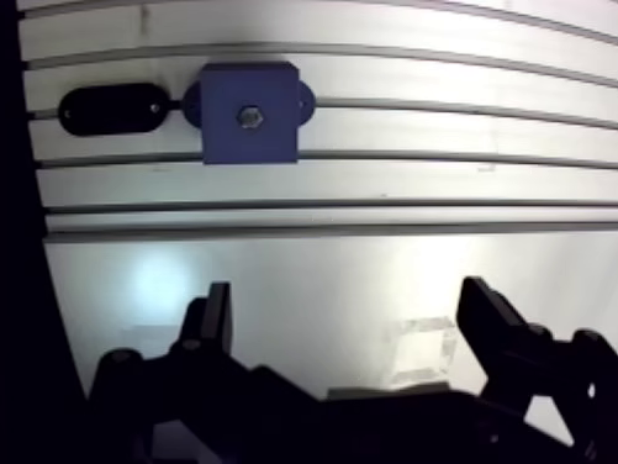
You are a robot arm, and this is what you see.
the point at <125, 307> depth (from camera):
0.473 m.
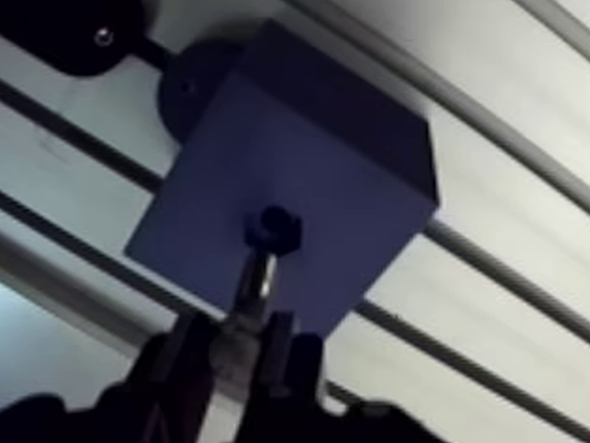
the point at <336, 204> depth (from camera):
0.219 m.
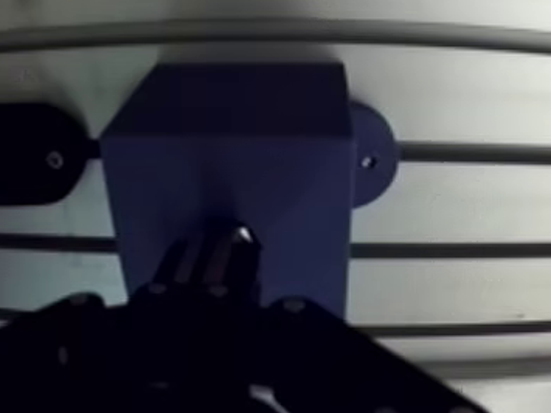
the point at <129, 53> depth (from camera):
0.227 m.
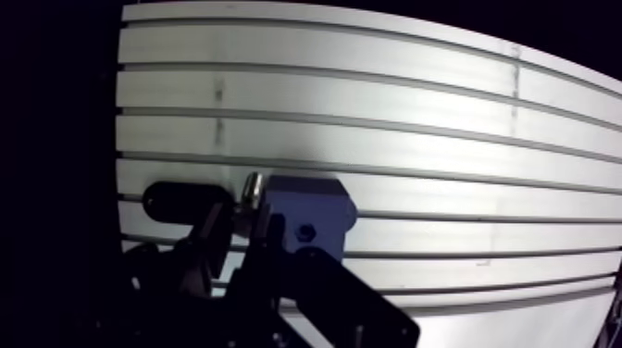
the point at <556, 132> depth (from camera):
0.383 m.
